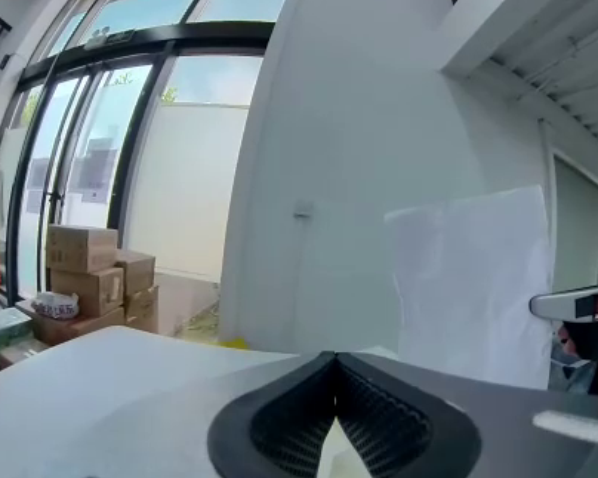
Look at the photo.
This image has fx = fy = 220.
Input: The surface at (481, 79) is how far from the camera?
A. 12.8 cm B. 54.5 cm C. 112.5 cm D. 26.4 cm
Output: C. 112.5 cm
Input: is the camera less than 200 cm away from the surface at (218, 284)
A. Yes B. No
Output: A. Yes
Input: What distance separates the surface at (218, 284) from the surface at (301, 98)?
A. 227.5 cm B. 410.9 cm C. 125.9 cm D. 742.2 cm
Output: C. 125.9 cm
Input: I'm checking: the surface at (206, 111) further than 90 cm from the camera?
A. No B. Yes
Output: B. Yes
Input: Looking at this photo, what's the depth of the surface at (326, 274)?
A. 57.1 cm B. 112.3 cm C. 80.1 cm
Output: B. 112.3 cm
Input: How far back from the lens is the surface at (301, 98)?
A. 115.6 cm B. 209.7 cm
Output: A. 115.6 cm
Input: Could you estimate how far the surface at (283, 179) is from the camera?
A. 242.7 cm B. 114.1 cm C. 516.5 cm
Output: B. 114.1 cm
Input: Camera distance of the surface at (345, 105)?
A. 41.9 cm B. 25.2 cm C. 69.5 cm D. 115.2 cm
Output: D. 115.2 cm
